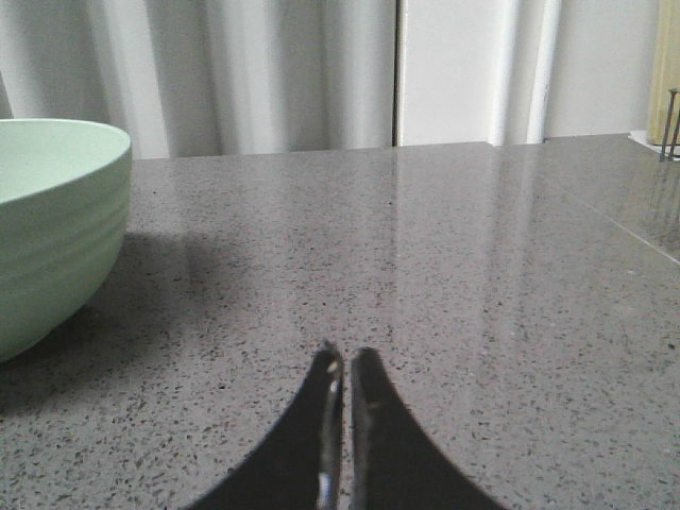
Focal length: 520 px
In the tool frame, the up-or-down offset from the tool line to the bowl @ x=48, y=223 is 0.3 centimeters up.
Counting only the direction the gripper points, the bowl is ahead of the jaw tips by 10.9 centimeters.
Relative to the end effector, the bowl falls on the left.
